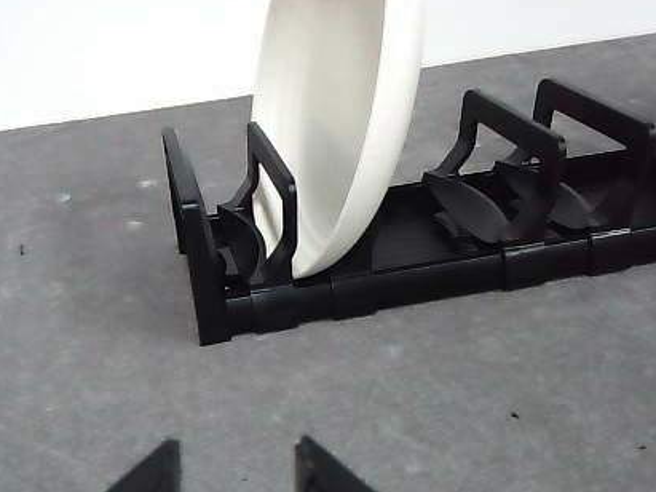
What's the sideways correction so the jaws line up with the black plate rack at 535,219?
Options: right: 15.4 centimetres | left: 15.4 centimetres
right: 15.4 centimetres
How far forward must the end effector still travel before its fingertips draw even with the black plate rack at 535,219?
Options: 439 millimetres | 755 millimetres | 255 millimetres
255 millimetres
